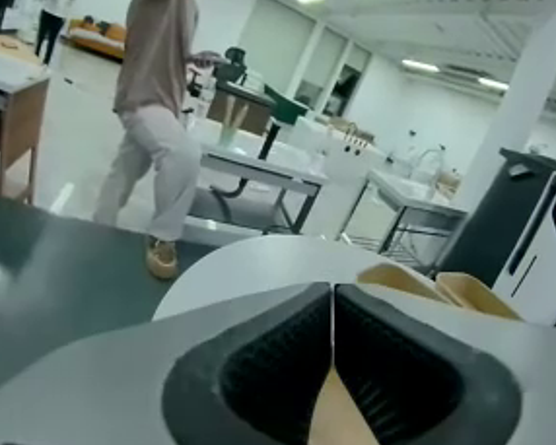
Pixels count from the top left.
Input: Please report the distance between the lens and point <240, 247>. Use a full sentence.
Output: The photo places point <240, 247> at a depth of 0.40 m.
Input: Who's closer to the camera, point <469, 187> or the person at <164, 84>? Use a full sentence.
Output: Comparing how far point <469, 187> and the person at <164, 84> are from the camera, the nearer is the person at <164, 84>.
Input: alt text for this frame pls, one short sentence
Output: A gripper's view of a bright white workspace with tables and someone standing nearby.
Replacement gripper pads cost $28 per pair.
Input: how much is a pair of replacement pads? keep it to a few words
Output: $28 per pair
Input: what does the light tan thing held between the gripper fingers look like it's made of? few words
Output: Wood, by the look of it
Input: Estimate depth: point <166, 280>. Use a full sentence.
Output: Looking through the camera, point <166, 280> is about 1.18 m away.
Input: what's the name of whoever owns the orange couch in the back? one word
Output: Unknown
